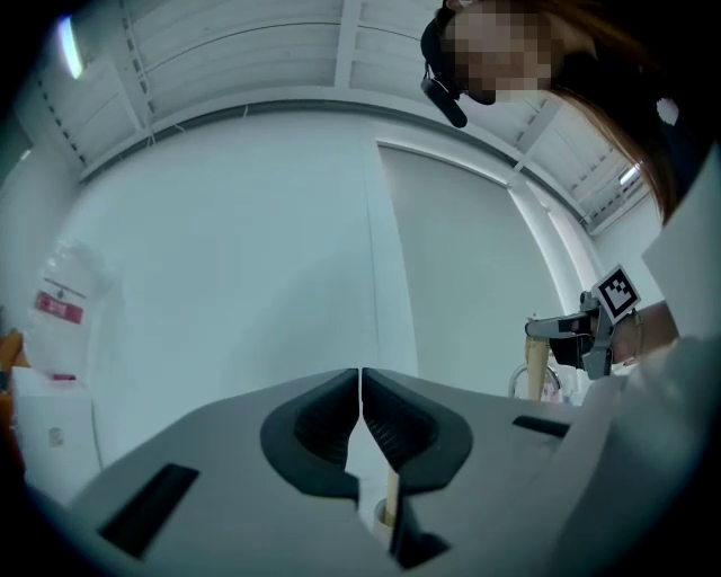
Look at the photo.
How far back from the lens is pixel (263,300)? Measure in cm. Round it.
43 centimetres
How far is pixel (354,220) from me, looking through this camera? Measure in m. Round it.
0.59 metres
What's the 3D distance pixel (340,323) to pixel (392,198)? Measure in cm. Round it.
84 centimetres
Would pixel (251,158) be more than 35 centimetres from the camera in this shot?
yes
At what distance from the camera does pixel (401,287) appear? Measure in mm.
517 millimetres
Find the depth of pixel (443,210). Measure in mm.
1003 millimetres
